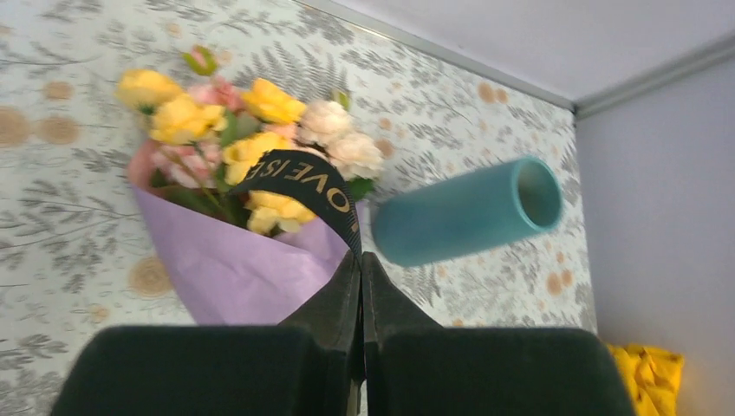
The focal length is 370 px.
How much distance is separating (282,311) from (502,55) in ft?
1.904

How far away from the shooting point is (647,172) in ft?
2.275

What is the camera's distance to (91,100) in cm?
36.0

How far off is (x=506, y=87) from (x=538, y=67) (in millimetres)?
72

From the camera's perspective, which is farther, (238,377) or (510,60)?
(510,60)

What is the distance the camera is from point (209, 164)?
1.167ft

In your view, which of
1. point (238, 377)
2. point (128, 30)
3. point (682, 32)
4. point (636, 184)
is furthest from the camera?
point (636, 184)

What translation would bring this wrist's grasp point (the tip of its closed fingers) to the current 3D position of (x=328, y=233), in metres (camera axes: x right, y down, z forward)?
(-0.035, 0.001, 0.189)

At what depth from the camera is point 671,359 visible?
617mm

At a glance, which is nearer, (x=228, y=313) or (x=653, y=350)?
(x=228, y=313)

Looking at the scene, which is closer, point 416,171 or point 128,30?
point 128,30

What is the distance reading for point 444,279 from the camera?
535 millimetres

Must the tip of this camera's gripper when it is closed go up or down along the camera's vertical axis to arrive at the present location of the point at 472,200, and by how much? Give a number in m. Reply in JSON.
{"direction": "up", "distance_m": 0.029}

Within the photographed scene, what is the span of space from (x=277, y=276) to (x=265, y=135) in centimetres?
13.0

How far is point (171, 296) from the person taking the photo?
1.194 ft

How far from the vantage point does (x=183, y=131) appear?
1.073 feet

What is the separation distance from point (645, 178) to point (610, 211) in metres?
0.086

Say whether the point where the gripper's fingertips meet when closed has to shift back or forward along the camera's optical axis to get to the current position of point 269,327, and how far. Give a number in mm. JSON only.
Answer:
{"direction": "back", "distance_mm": 115}

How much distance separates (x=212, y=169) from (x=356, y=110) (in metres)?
0.228

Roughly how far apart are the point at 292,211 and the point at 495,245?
7.78 inches

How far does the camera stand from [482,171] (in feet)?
1.147

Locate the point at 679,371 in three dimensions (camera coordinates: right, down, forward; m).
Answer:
(0.518, 0.266, 0.615)

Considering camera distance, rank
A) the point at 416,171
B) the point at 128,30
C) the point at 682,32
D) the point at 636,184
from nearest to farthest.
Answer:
1. the point at 128,30
2. the point at 416,171
3. the point at 682,32
4. the point at 636,184

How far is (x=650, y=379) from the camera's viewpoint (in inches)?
24.28

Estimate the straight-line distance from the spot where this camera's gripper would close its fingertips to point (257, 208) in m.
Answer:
0.203

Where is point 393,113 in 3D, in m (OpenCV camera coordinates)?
(0.036, -0.143, 0.545)

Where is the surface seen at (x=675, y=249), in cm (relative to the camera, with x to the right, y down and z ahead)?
(53.7, 6.5, 64.6)
